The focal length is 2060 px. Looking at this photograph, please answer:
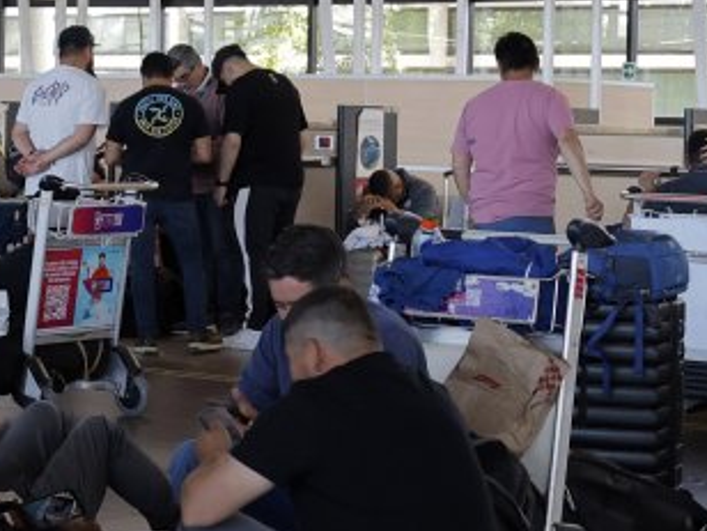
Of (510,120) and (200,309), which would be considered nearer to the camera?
(510,120)

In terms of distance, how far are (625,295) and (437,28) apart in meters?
13.8

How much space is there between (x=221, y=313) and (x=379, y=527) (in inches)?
293

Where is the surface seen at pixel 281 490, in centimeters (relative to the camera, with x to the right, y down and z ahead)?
(-15, 47, 432)

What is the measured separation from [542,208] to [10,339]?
2226mm

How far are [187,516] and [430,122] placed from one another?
10893 millimetres

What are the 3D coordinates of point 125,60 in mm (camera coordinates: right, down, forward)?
(-2424, -2168, 21781)

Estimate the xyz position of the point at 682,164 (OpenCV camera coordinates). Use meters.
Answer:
(1.69, -0.52, 10.64)

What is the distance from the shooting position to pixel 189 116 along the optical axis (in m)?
10.5

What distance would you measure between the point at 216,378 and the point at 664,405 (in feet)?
11.9

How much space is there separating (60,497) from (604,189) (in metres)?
6.24

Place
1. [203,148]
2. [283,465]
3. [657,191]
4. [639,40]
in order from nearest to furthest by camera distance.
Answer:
[283,465], [657,191], [203,148], [639,40]

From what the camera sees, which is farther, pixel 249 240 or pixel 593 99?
pixel 593 99

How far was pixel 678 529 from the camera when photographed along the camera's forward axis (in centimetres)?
576

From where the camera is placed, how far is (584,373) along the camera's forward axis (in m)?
6.46

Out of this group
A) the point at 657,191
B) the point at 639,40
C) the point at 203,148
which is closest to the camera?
the point at 657,191

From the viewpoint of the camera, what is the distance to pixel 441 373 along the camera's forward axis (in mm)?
5374

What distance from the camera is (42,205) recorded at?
8325 millimetres

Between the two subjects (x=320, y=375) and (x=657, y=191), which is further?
(x=657, y=191)

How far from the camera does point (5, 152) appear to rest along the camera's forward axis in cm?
1117

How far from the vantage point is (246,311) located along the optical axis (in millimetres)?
11281

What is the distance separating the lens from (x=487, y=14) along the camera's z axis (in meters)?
19.7

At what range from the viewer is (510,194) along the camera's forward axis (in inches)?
330
